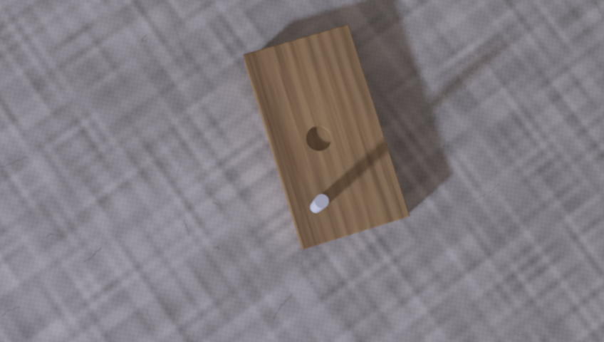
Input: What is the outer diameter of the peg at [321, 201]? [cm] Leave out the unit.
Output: 0.5
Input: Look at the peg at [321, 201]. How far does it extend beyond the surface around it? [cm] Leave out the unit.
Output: 3.9
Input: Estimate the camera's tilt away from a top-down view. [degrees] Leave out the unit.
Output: 6
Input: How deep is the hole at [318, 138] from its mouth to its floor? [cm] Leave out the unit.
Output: 0.3
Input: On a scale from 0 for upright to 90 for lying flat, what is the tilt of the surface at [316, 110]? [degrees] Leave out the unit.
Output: 90
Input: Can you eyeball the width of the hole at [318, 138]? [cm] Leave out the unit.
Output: 1.1
